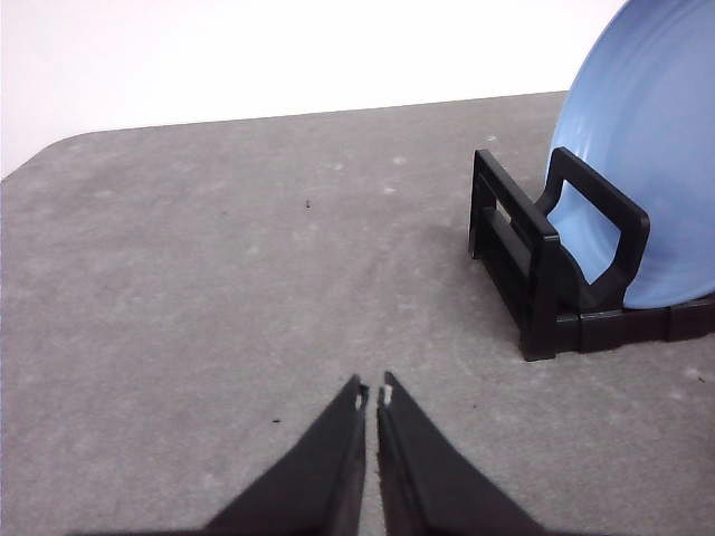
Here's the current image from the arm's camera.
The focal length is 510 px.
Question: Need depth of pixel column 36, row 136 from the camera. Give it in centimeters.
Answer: Roughly 68.0 centimeters from the viewpoint.

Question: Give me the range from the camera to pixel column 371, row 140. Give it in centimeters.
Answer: About 59.2 centimeters from the camera.

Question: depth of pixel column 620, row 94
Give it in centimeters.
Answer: The depth is 34.5 centimeters.

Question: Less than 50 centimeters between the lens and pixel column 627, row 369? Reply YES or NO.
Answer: YES

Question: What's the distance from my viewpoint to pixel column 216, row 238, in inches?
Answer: I'd say 16.5 inches.

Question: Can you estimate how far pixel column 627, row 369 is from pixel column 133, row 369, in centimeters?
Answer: 27.6 centimeters or so.

